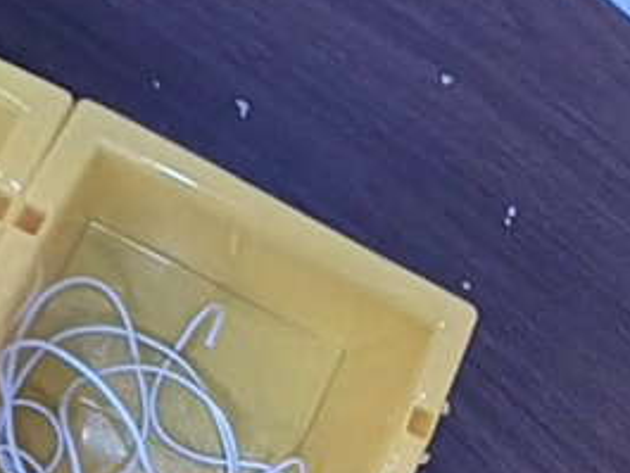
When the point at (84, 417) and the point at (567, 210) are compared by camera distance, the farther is the point at (567, 210).
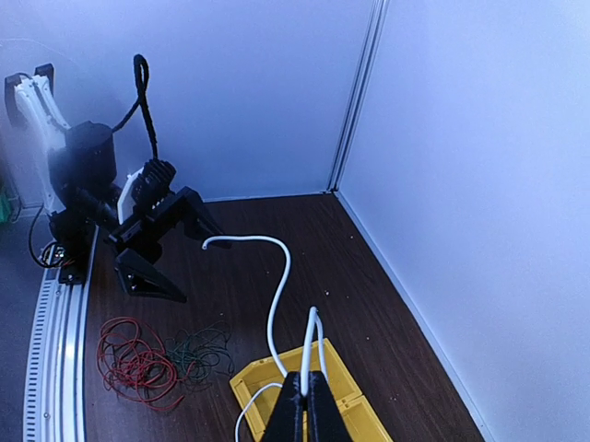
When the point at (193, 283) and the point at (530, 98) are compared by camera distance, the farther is the point at (193, 283).
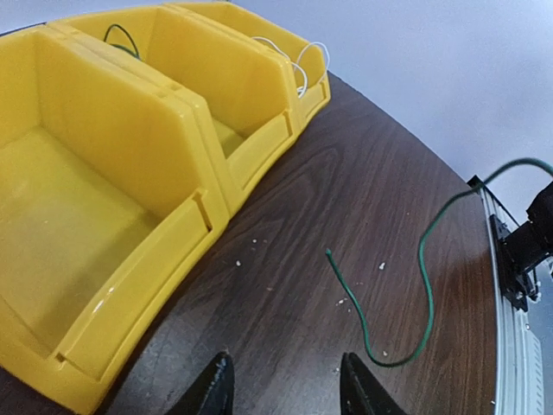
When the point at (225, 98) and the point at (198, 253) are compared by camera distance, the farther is the point at (225, 98).
